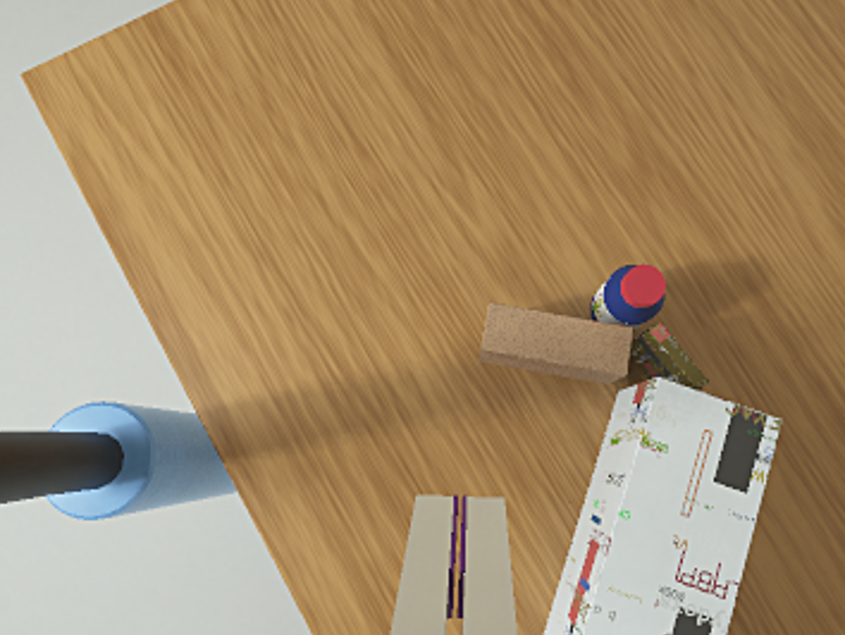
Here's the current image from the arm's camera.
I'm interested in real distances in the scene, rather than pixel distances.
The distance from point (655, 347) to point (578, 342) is 5.7 centimeters.
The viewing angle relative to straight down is 11°.
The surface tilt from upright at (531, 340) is 90°.
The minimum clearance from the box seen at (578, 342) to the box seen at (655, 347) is 0.9 centimeters.
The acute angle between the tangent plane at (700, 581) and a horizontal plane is 0°.
